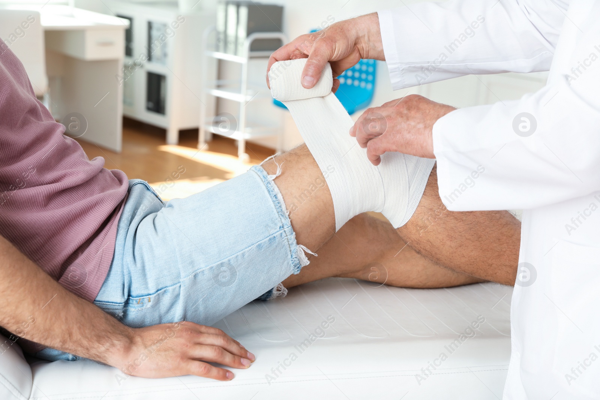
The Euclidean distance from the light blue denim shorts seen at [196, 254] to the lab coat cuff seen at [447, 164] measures 1.3 feet.
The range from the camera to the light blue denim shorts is 4.3 feet.
